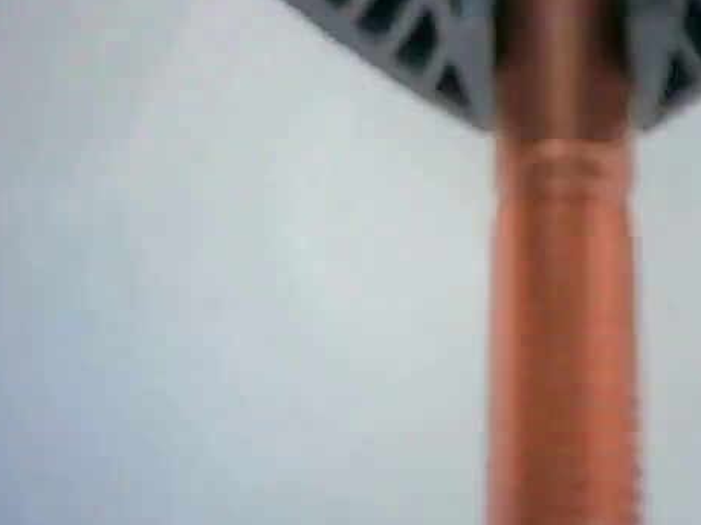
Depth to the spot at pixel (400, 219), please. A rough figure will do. Approx. 6 inches.
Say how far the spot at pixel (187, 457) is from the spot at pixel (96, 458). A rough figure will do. Approx. 1 inch.
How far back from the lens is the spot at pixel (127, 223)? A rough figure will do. Approx. 7 inches.
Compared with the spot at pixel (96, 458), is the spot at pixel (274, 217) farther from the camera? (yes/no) No.
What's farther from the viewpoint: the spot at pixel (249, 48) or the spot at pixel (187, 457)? The spot at pixel (187, 457).
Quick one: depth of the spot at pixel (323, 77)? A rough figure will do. Approx. 6 inches.
